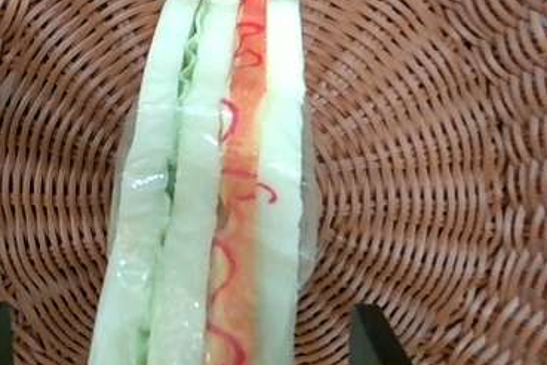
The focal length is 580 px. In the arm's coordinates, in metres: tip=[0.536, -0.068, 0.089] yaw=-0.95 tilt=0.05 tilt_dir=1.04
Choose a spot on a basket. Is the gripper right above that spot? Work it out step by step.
Basket: at (491, 107)
Spot straight below the gripper: (185, 313)
Offset right in the image ≈ 0.118 m
Offset up in the image ≈ 0.051 m
Image right, in the arm's axes = (cos(yaw), sin(yaw)) = (cos(-0.95), sin(-0.95)) = (0.582, -0.813)
Image up, in the arm's axes = (-sin(yaw), cos(yaw)) = (0.813, 0.582)
Move = offset right × image right + offset up × image up = 0.118 × (0.582, -0.813) + 0.051 × (0.813, 0.582) = (0.110, -0.066) m
Goal = tip + move = (0.536, -0.068) + (0.110, -0.066) = (0.646, -0.134) m
Distance to move = √(0.110² + (-0.066)²) = 0.128 m
Lined up (within 0.02 m)? 0.128 ≥ 0.02, so no
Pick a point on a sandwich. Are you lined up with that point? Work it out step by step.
Sandwich: at (202, 242)
Spot straight below the gripper: (185, 313)
Offset right in the image ≈ 0.007 m
Offset up in the image ≈ 0.027 m
Image right, in the arm's axes = (cos(yaw), sin(yaw)) = (cos(-0.95), sin(-0.95)) = (0.582, -0.813)
Image up, in the arm's axes = (-sin(yaw), cos(yaw)) = (0.813, 0.582)
Move = offset right × image right + offset up × image up = 0.007 × (0.582, -0.813) + 0.027 × (0.813, 0.582) = (0.026, 0.010) m
Goal = tip + move = (0.536, -0.068) + (0.026, 0.010) = (0.562, -0.058) m
Distance to move = √(0.026² + 0.010²) = 0.028 m
Lined up (within 0.02 m)? 0.028 ≥ 0.02, so no
